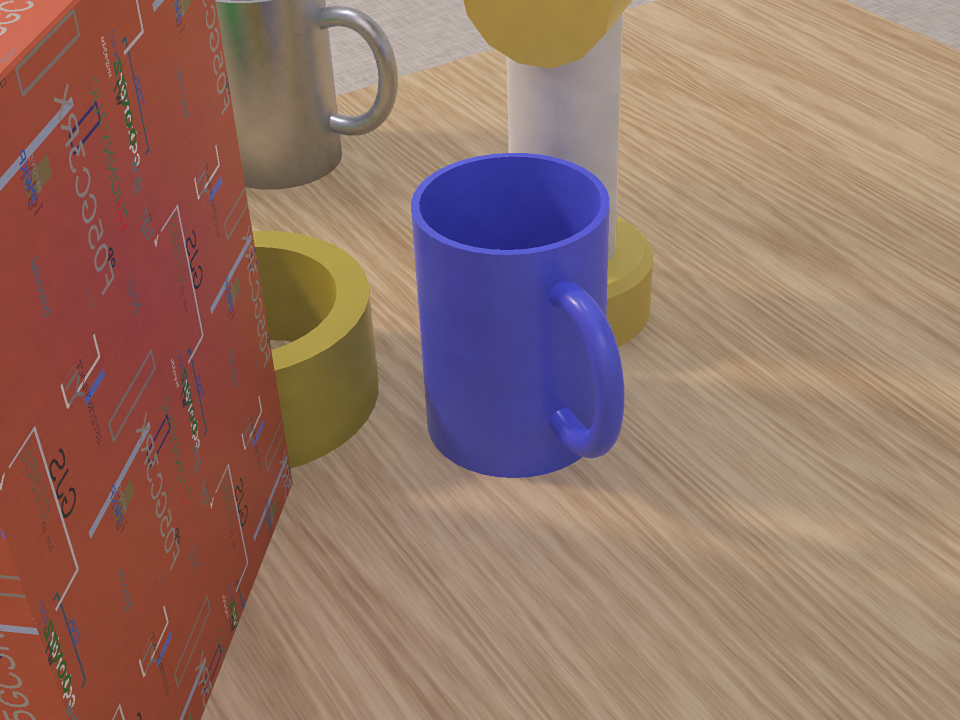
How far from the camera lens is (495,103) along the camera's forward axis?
0.76m

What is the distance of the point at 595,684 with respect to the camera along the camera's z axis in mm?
432

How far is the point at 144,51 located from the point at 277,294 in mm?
231

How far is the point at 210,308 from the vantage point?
1.342 ft

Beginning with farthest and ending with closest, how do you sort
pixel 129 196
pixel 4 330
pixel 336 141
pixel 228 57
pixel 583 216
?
1. pixel 336 141
2. pixel 228 57
3. pixel 583 216
4. pixel 129 196
5. pixel 4 330

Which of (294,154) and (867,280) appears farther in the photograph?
(294,154)

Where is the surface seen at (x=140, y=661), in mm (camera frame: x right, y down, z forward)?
(-94, 83, 372)

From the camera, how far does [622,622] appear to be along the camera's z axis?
45.2 cm

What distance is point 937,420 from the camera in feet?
1.74

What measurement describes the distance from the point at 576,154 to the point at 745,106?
25.7cm

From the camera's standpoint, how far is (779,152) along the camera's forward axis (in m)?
0.70

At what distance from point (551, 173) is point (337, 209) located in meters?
0.20

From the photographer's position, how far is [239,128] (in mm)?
674

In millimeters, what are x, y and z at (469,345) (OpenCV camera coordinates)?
(-4, -5, 478)

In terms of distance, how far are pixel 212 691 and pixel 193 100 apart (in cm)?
18.8

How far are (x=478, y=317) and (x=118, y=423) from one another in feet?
0.51

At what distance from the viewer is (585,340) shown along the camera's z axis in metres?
0.45

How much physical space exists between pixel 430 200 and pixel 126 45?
17.4cm

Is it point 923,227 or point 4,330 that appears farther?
point 923,227

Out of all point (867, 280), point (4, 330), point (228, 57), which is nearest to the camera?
point (4, 330)

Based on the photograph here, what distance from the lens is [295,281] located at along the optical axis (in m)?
0.56

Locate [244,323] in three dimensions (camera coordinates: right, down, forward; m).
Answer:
(-0.077, -0.012, 0.442)

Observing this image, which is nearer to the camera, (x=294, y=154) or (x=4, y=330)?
(x=4, y=330)
